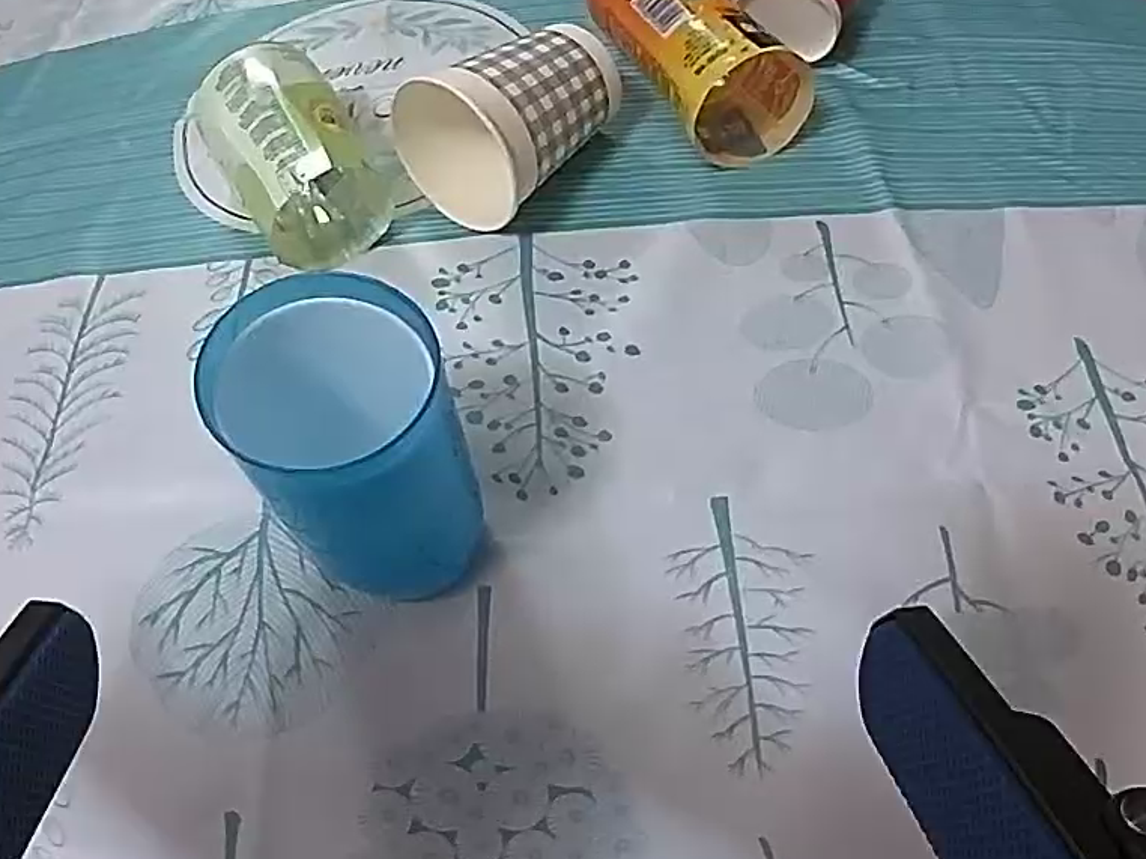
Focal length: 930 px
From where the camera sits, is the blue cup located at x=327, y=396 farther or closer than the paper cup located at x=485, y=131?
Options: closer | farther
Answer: closer
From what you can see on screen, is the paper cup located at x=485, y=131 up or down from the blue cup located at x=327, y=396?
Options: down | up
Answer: up
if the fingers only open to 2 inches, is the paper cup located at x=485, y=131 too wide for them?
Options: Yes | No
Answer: Yes
